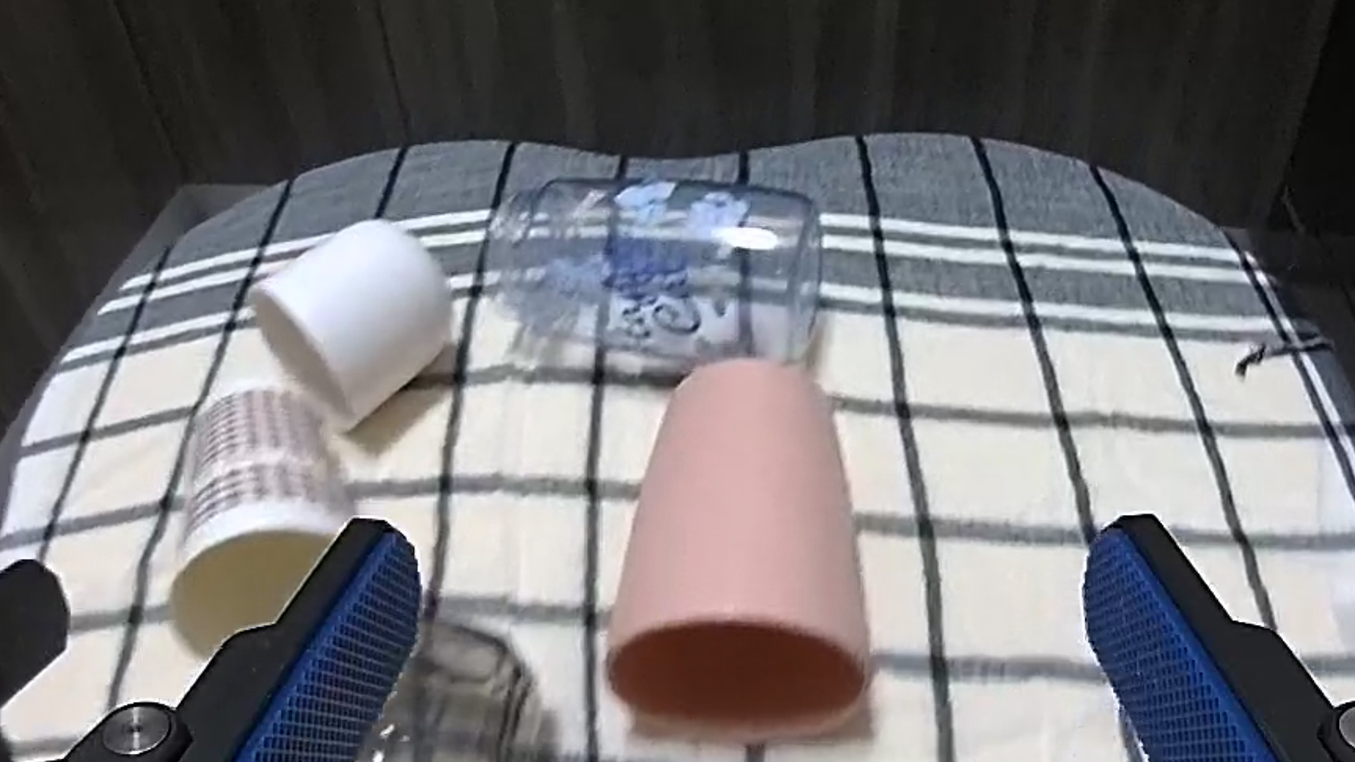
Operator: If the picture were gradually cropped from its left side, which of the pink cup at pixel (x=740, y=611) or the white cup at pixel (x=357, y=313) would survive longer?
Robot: the pink cup
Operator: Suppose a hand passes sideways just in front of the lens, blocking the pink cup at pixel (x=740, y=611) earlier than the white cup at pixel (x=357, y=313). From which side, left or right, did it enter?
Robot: right
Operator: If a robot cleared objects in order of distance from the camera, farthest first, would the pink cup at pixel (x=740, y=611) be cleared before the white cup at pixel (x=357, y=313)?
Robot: no
